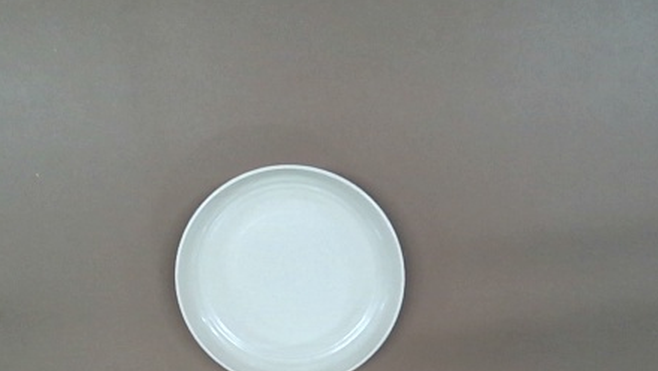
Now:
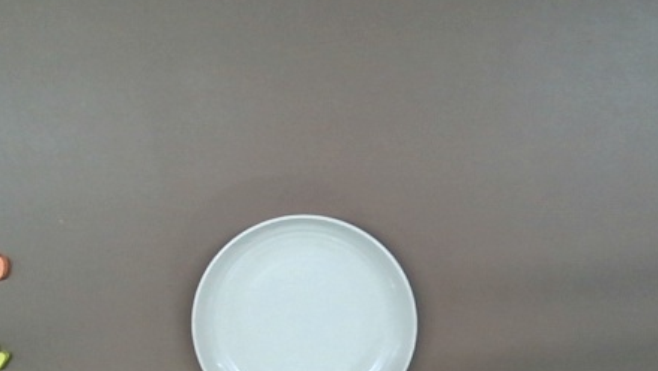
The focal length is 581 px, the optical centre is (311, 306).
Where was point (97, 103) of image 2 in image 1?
[70, 50]
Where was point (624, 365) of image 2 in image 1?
[614, 316]
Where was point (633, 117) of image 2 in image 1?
[628, 58]
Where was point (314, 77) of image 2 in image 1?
[297, 18]
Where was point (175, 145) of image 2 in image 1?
[153, 94]
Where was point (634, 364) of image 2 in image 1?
[625, 315]
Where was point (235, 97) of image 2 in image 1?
[214, 42]
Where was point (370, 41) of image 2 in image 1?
out of view
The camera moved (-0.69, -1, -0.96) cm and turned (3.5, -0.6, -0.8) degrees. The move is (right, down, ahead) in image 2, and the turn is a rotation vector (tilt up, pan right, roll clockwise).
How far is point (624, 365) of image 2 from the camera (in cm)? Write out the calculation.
In image 1: (614, 316)
Lens distortion: small
Corrected for the turn = (614, 316) rotated by (-3.5, 0.6, 0.8) degrees = (622, 356)
Shift in y = 356 - 365 = -9 px, too small to triangulate
Depth by eye ≈ 54.0 cm
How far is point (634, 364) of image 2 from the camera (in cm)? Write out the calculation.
In image 1: (625, 315)
Lens distortion: small
Corrected for the turn = (625, 315) rotated by (-3.5, 0.6, 0.8) degrees = (633, 355)
Shift in y = 355 - 364 = -9 px, too small to triangulate
Depth by eye ≈ 54.0 cm
